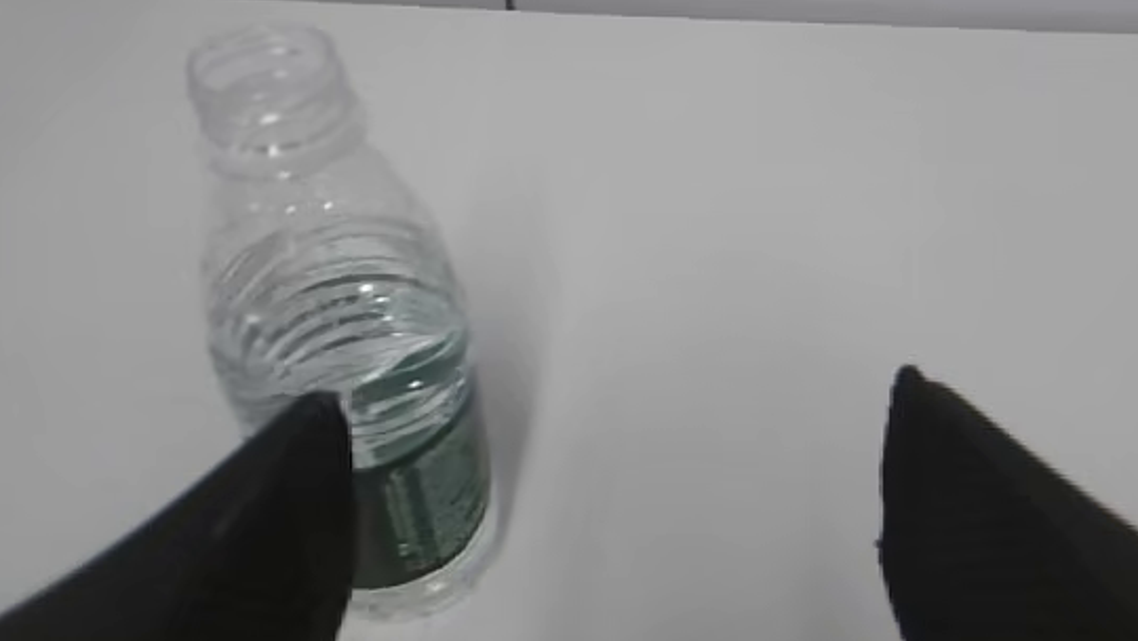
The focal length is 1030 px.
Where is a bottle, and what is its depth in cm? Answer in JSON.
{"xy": [308, 245], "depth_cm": 22.3}
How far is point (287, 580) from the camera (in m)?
0.097
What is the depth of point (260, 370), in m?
0.229
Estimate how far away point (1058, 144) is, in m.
0.468
